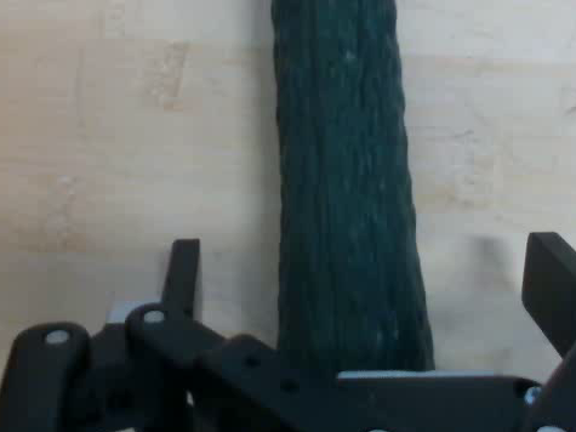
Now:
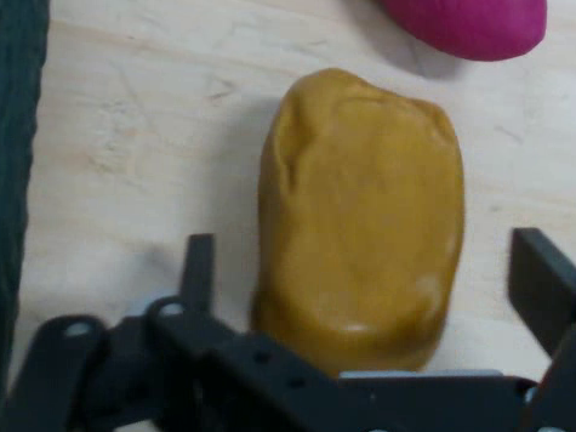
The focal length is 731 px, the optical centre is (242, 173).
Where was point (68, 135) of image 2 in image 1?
[424, 173]
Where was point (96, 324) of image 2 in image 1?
on the gripper
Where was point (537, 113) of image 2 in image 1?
out of view
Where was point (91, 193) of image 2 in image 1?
[459, 233]
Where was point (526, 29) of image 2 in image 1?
out of view
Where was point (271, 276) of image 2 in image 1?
out of view
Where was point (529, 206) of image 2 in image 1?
out of view
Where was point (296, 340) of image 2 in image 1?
out of view
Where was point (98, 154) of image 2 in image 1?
[459, 190]
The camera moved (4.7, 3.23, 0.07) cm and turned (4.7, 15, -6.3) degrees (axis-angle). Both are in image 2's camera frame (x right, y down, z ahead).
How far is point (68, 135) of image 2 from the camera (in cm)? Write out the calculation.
Match in image 1: (424, 173)
Lens distortion: small
Corrected for the turn = (424, 173) rotated by (-4.7, -15, 6.3) degrees = (225, 242)
Disparity in x = 225 - 68 = 157 px
Pixels from centre = 225 - 242 = -17 px
Depth = (focal length · move right - pixels from centre · move ahead) / disparity = (731 · 4.7 - (-17) · 0.07) / 157 = (3435.7 - (-1.19)) / 157 = 3436.89 / 157 = 21.9 cm
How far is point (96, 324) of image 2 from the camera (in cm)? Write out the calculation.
Match in image 1: it moves with the camera, so can't triangulate
Depth ≈ 13.5 cm
